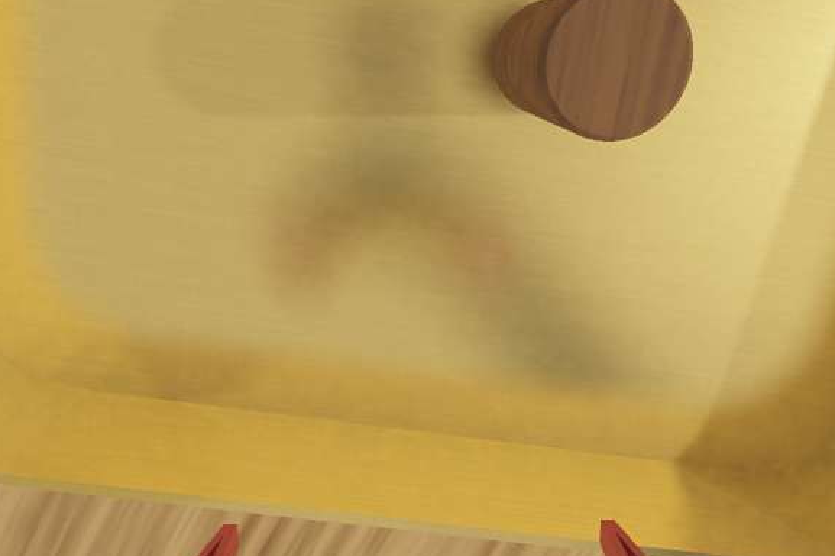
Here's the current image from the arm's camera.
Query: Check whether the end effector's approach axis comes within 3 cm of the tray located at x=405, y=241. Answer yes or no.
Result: no
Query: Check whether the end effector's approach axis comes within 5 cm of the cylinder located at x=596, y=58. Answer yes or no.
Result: no
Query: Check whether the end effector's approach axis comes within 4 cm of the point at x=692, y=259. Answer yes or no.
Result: no
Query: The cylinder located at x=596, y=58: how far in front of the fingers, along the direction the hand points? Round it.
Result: 1 cm
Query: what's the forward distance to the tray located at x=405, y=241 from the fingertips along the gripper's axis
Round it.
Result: 7 cm
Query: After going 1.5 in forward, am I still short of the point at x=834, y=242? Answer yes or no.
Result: yes
